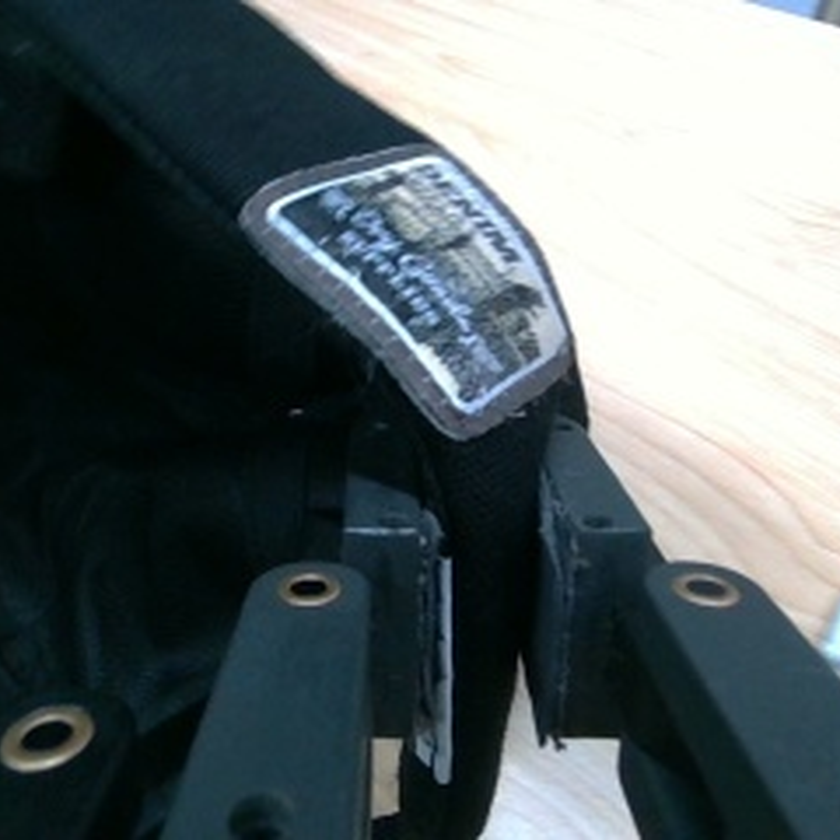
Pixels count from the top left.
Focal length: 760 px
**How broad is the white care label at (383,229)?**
35 mm or so.

